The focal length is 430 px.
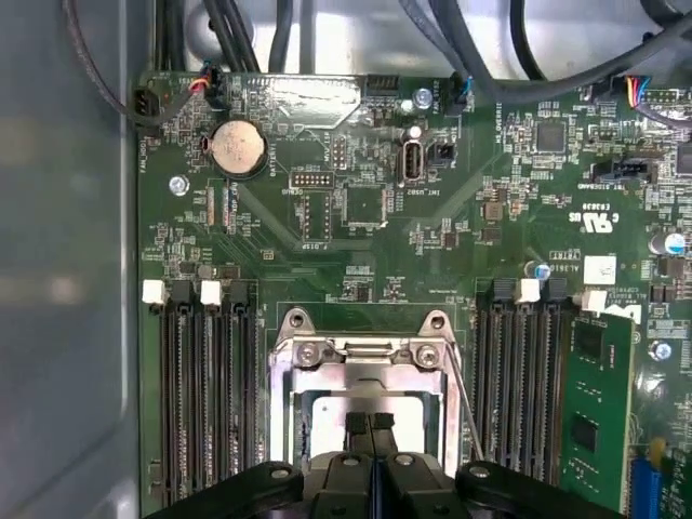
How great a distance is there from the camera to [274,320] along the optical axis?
169 millimetres

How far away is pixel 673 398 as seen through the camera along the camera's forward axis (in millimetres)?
175

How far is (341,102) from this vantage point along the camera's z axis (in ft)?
0.547

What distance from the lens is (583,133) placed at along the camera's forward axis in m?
0.170

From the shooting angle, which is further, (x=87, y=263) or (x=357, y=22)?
(x=357, y=22)

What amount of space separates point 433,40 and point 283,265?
9.3cm

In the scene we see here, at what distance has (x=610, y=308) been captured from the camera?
17.3 centimetres

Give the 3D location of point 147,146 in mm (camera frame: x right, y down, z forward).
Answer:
(-76, -46, 165)

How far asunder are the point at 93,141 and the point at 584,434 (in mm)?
199

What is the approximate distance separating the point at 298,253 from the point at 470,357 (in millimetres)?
80

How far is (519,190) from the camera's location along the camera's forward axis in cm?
17.0

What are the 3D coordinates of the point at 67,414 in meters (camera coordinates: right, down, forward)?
(-0.083, 0.045, 0.128)

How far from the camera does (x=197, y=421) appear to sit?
16.9cm

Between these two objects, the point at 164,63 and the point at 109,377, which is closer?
the point at 109,377

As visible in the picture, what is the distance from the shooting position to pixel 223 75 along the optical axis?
0.541 ft

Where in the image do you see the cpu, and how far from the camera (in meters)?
(324, 422), 0.164 meters

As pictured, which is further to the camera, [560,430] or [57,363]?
[560,430]

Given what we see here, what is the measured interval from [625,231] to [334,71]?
5.35 inches
